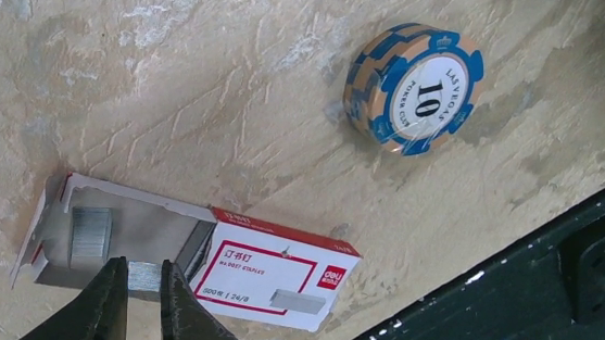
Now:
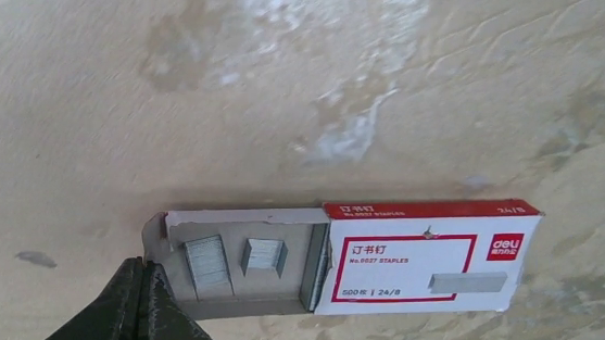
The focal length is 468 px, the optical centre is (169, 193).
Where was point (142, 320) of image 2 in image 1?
on the gripper
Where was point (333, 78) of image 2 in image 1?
[3, 202]
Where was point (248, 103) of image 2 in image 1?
out of view
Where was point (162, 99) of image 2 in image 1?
out of view
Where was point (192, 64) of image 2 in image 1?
out of view
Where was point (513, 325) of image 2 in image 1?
out of view
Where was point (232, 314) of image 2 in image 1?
out of view
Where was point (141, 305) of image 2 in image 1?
on the gripper
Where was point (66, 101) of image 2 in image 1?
out of view
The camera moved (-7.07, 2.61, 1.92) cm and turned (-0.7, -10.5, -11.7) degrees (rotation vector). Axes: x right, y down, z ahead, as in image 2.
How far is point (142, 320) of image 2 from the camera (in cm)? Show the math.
Same point in image 1: it moves with the camera, so can't triangulate
Depth by eye ≈ 9.5 cm
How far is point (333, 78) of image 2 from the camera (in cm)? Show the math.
Same point in image 1: (3, 202)
Lens distortion: small
With the camera's turn undone = (3, 202) rotated by (0.7, 10.5, 11.7) degrees = (96, 172)
Disparity in x = 96 - 333 = -237 px
Pixels from centre = 96 - 169 = -73 px
Depth = (focal length · move right - pixels from centre · move ahead) / disparity = (468 · (-7.07) - (-73) · 1.92) / (-237) = (-3308.76 - (-140.16)) / (-237) = -3168.6 / (-237) = 13.4 cm
